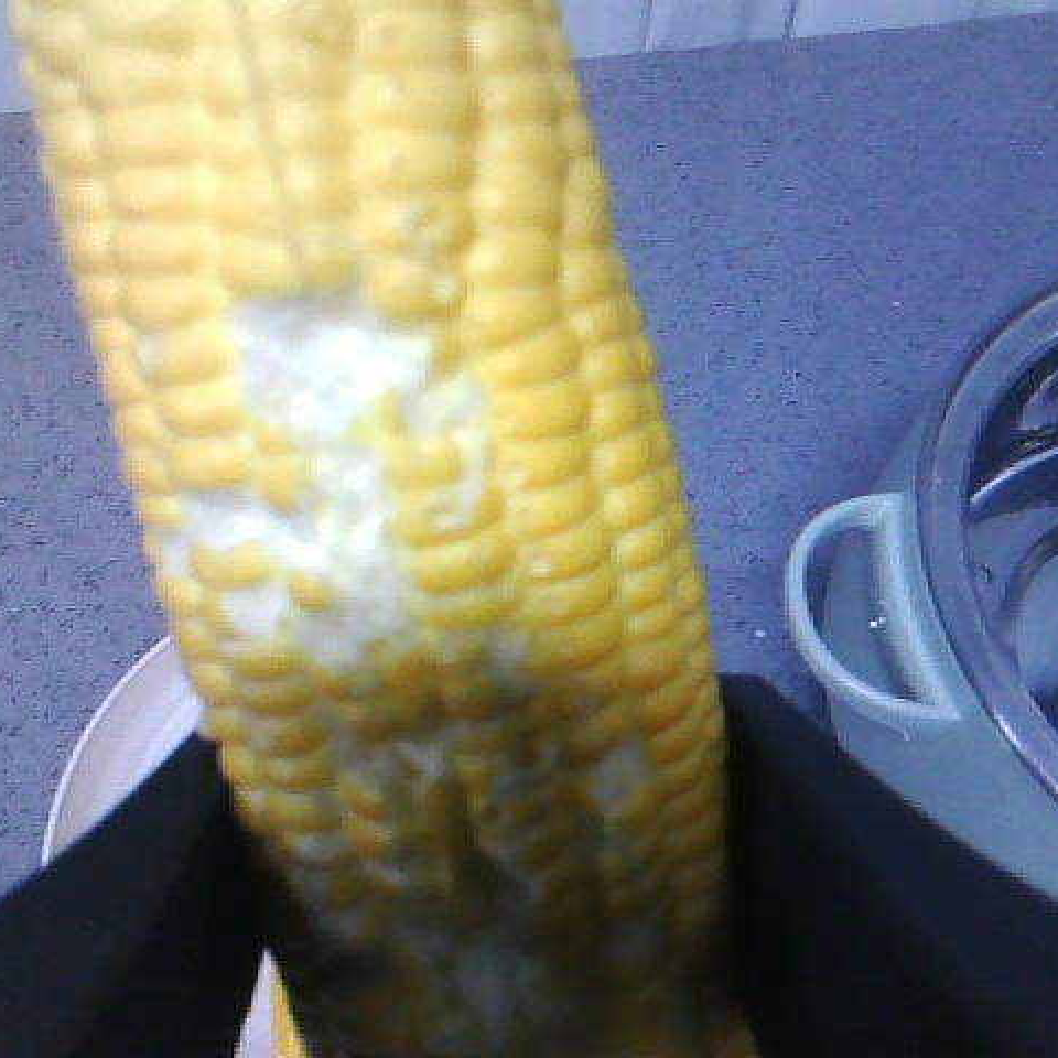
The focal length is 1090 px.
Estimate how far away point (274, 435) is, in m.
0.09
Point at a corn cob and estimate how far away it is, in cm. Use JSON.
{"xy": [336, 221], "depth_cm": 8.5}
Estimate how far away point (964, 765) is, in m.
0.31
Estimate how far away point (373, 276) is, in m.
0.09
